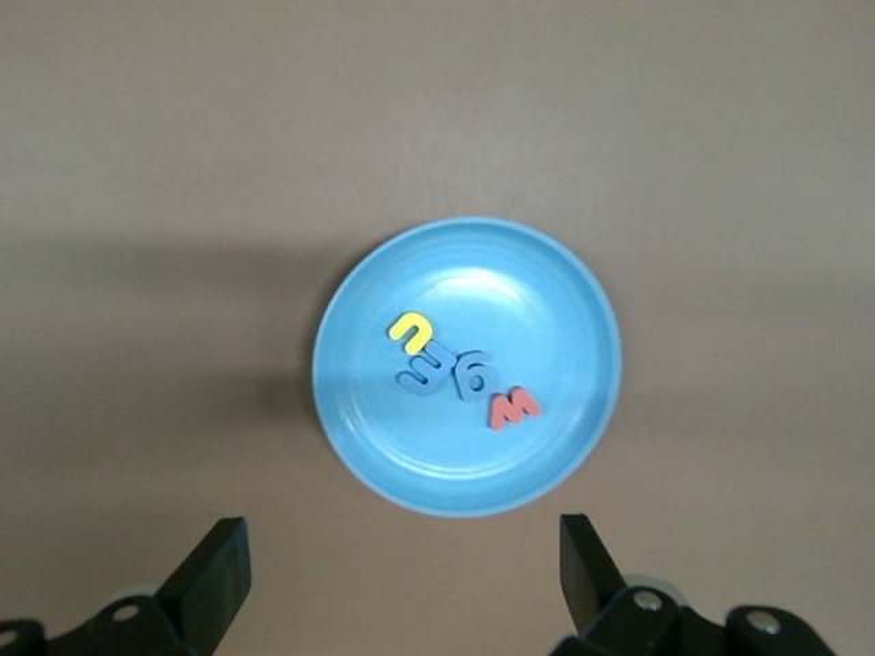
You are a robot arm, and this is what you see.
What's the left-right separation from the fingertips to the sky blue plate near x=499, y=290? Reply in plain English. 5.3 cm to the right or so.
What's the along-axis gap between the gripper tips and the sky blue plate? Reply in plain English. The sky blue plate is 20.5 cm ahead.
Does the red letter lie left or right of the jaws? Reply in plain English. I'd say right.
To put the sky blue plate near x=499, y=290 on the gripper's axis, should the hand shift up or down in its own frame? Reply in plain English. Shift up.
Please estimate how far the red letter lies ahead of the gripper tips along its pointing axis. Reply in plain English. Close to 20.5 cm.
